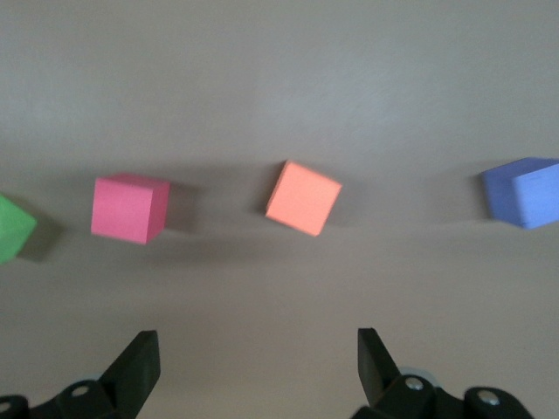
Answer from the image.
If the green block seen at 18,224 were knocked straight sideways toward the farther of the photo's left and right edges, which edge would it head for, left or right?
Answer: right
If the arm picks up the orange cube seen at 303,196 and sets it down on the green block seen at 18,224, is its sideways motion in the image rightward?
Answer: no
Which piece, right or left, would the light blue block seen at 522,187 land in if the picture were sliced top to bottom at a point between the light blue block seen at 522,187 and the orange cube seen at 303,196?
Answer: right
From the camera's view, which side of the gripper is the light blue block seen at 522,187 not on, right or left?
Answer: left
